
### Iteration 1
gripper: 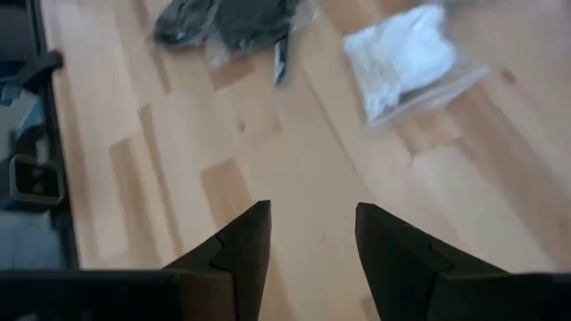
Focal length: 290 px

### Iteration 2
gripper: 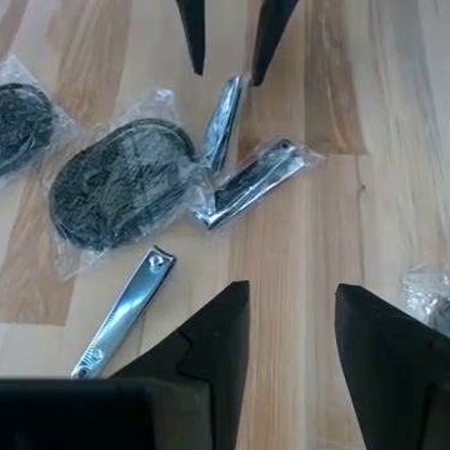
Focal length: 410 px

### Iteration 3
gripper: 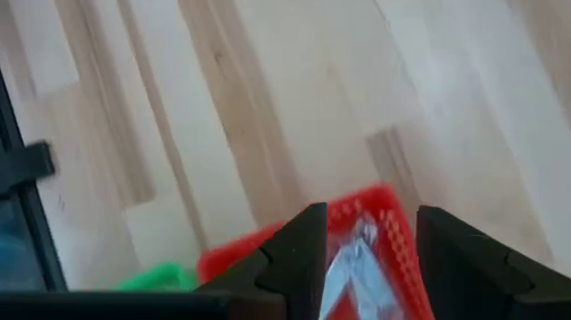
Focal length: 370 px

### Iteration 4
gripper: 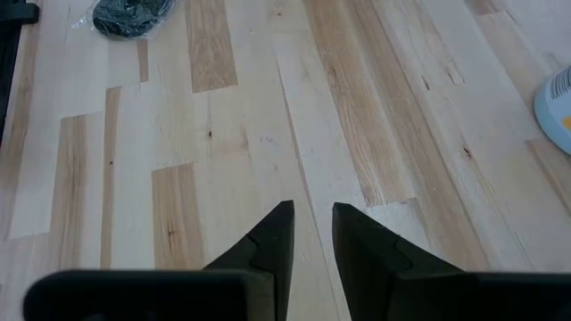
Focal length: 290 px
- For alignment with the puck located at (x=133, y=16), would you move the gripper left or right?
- Left.
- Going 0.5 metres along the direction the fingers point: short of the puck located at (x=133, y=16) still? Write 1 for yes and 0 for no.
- 0
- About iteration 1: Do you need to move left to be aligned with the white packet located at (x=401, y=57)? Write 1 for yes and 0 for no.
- 0
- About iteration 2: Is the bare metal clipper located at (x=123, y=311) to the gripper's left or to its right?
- Left.
